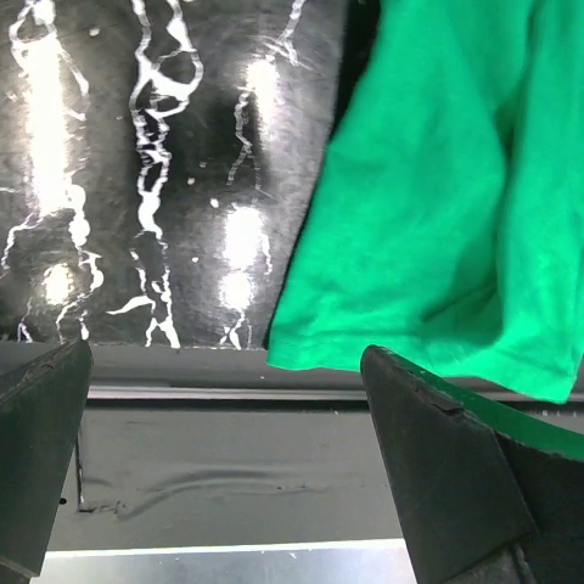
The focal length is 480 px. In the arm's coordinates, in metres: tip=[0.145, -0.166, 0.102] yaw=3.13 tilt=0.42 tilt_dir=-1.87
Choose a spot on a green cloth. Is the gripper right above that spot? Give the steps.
Green cloth: pixel (459, 246)
Where the gripper would land: (205, 248)
Gap right in the image ≈ 0.128 m
Gap up in the image ≈ 0.001 m
Image right, in the arm's axes = (cos(yaw), sin(yaw)) = (cos(3.13), sin(3.13)) = (-1.000, 0.012)
Image up, in the arm's axes = (-sin(yaw), cos(yaw)) = (-0.012, -1.000)
Move = gap right × image right + gap up × image up = 0.128 × (-1.000, 0.012) + 0.001 × (-0.012, -1.000) = (-0.128, 0.001) m
New position = tip + move = (0.145, -0.166) + (-0.128, 0.001) = (0.017, -0.165) m
Distance to move = √((-0.128)² + 0.001²) = 0.128 m
Lined up (within 0.02 m)? 0.128 ≥ 0.02, so no
